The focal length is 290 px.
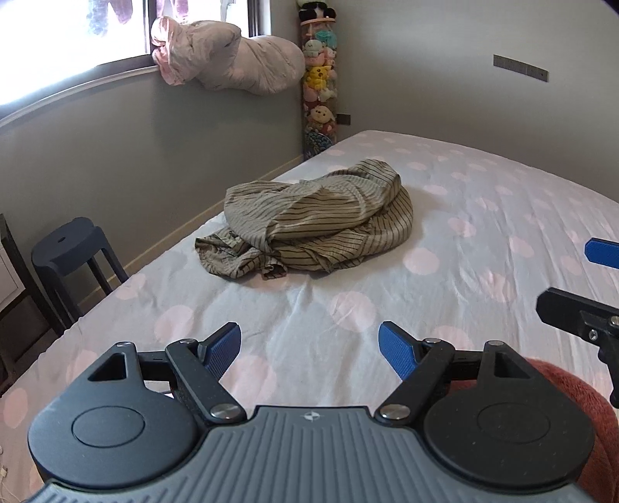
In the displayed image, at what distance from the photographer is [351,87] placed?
6.441 ft

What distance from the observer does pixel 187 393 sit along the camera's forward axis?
0.070 meters

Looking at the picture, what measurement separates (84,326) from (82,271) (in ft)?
2.682

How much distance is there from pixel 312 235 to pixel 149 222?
109.2 centimetres

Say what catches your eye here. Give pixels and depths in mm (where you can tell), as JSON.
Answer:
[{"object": "rust-red fuzzy cloth", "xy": [580, 391]}, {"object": "pink-dotted bed sheet", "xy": [484, 240], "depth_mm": 517}, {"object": "dark blue stool", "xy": [74, 252], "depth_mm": 622}]

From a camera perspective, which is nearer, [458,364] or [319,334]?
[458,364]

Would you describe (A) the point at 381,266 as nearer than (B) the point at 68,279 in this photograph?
Yes

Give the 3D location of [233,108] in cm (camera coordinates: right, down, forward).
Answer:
(-45.3, -86.2, 146.1)

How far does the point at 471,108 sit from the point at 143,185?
2.093 meters

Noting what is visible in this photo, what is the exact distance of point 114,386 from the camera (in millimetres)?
60

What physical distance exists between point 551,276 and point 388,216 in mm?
370

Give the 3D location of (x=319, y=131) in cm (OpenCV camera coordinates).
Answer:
(6.5, -99.2, 211.0)

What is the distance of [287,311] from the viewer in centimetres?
38.5

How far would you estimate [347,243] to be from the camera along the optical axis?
471 mm

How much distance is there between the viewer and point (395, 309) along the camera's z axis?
38.2 centimetres

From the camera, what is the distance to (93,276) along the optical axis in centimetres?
97.8

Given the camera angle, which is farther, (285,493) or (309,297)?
(309,297)

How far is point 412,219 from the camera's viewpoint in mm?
568
